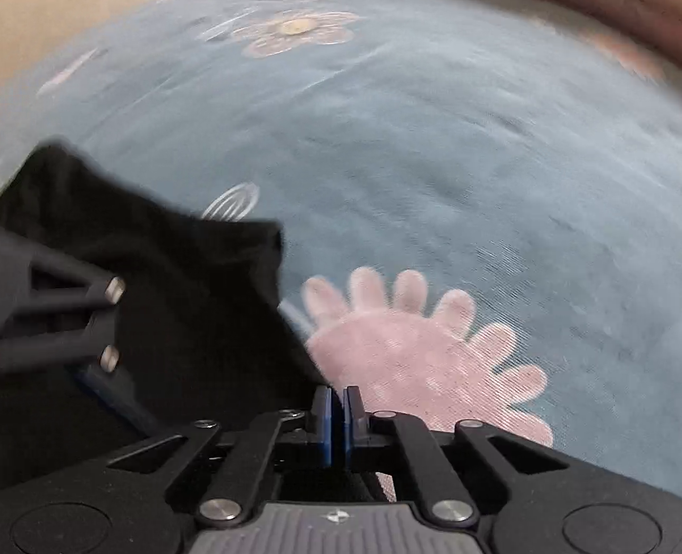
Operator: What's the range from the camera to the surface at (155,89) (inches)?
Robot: 14.1
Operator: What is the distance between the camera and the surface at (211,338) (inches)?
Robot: 7.1
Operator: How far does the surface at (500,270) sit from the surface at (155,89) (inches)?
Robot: 15.2
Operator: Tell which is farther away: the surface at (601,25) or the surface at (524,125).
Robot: surface at (601,25)
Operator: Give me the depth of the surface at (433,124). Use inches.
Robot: 10.4
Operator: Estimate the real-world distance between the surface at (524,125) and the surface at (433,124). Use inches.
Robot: 2.9
